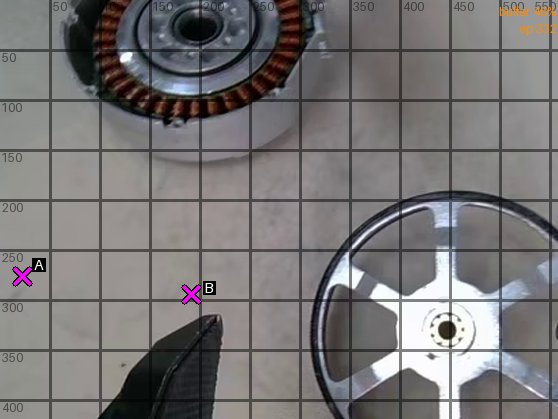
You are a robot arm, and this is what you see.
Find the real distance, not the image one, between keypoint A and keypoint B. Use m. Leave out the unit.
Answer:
0.060
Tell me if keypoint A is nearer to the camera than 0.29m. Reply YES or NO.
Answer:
YES
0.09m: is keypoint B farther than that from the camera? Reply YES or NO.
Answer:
YES
